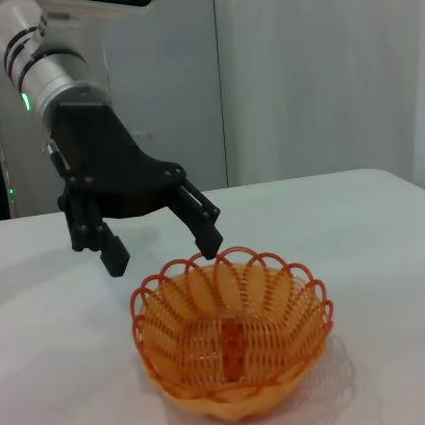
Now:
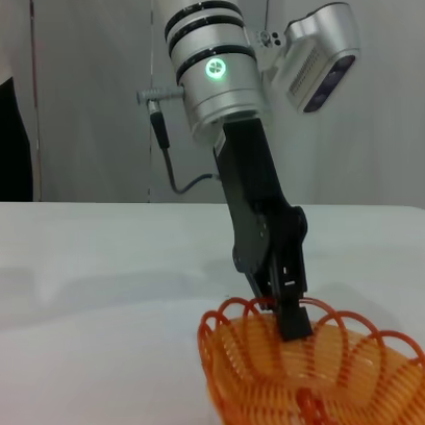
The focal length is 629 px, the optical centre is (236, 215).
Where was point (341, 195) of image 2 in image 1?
[306, 166]
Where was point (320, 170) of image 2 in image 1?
[283, 144]
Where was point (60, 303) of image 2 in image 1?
[25, 319]
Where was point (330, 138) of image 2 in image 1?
[288, 110]
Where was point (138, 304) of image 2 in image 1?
[102, 308]
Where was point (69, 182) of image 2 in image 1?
[38, 191]
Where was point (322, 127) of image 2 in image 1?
[279, 101]
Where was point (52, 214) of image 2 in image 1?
[11, 230]
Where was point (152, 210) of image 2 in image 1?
hidden
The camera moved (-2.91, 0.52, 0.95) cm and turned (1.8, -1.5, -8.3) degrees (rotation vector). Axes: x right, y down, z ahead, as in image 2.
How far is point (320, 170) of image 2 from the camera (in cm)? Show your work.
Same point in image 1: (283, 144)
Lens distortion: small
With the camera's turn undone = (283, 144) rotated by (-1.8, 1.5, 8.3) degrees = (308, 172)
Disparity in x = 308 − 320 = -12 px
Pixels from centre = 308 − 236 = 72 px
Depth = (focal length × move right − pixels from centre × move ahead) ÷ disparity = (629 × (-2.91) − 72 × 0.95) ÷ (-12) = (-1830.39 − 68.4) ÷ (-12) = -1898.79 ÷ (-12) = 158.2 cm
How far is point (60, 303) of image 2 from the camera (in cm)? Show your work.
Same point in image 1: (25, 319)
Lens distortion: small
With the camera's turn undone = (25, 319) rotated by (-1.8, 1.5, 8.3) degrees = (28, 308)
Disparity in x = 28 − 60 = -32 px
Pixels from centre = 28 − 236 = -208 px
Depth = (focal length × move right − pixels from centre × move ahead) ÷ disparity = (629 × (-2.91) − (-208) × 0.95) ÷ (-32) = (-1830.39 − (-197.6)) ÷ (-32) = -1632.79 ÷ (-32) = 51.0 cm
